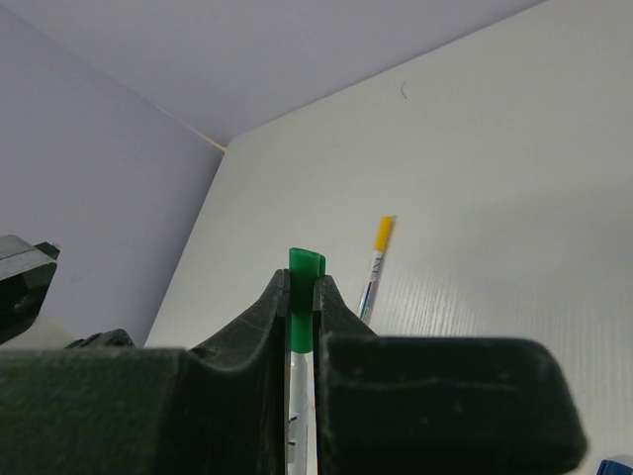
distant one of point (424, 196), point (513, 310): point (424, 196)
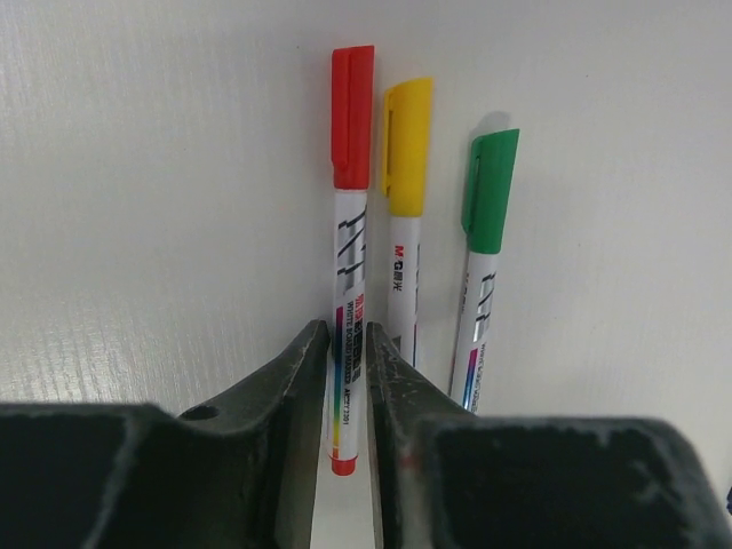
distant one of point (387, 391), point (564, 506): point (387, 391)
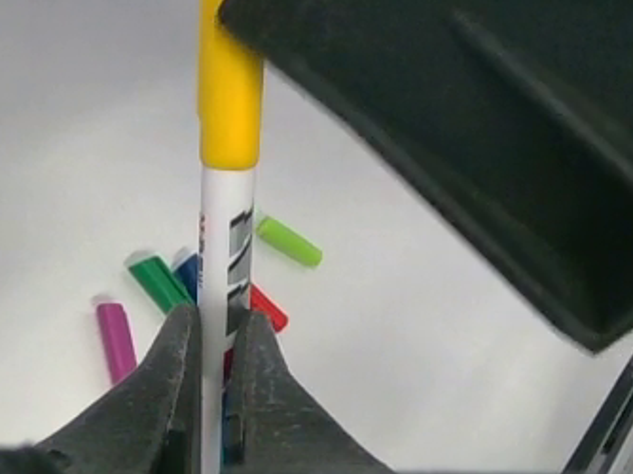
distant one of point (279, 255), point (12, 406): point (279, 255)
